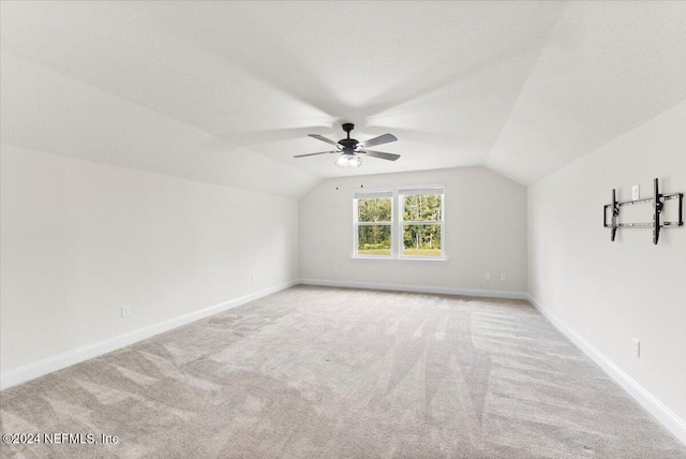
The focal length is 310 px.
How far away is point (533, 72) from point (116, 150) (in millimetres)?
3879

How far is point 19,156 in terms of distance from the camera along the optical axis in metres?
2.67

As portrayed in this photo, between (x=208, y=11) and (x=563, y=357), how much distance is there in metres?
4.12

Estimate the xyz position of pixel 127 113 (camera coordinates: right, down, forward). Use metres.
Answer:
(-1.96, -1.06, 2.78)

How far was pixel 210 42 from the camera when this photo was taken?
1.93 metres

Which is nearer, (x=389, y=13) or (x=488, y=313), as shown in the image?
(x=389, y=13)

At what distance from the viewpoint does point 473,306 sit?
5055mm

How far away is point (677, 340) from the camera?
1.93 metres

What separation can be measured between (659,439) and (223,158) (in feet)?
16.0

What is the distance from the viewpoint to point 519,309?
15.9 feet

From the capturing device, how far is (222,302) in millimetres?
4926

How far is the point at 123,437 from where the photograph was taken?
6.35 feet

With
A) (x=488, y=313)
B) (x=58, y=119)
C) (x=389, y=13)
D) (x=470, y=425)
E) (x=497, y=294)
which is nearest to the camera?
(x=389, y=13)

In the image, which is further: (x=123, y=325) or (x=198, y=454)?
(x=123, y=325)

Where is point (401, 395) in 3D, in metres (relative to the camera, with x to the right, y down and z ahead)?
(0.46, 1.31, 2.42)

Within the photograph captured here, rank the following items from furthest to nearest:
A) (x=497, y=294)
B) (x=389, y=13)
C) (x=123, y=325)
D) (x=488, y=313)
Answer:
(x=497, y=294)
(x=488, y=313)
(x=123, y=325)
(x=389, y=13)

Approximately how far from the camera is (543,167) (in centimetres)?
416

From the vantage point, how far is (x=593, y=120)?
2566mm

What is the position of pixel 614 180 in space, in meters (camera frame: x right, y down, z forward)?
(2.41, -0.43, 2.71)

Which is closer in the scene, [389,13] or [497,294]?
[389,13]

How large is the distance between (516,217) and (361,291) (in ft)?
10.6

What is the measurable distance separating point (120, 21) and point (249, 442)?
2576 mm

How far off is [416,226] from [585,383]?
407cm
